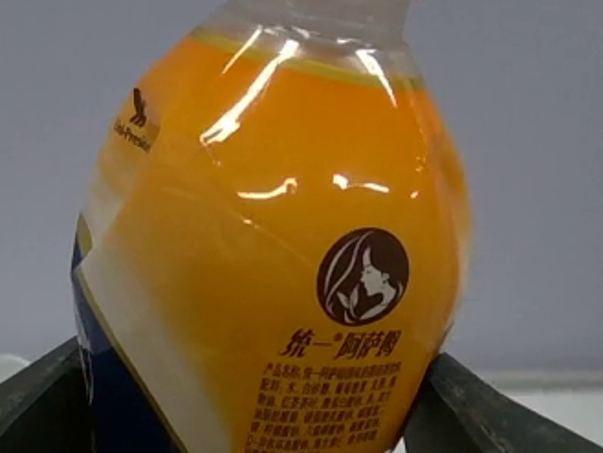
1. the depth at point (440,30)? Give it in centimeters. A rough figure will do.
59
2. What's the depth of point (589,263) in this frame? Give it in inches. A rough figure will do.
32
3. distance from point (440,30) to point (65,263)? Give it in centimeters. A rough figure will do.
39
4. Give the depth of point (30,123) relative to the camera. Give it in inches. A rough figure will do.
22
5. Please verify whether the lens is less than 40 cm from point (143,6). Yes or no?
no
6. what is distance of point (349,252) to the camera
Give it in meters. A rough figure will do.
0.09
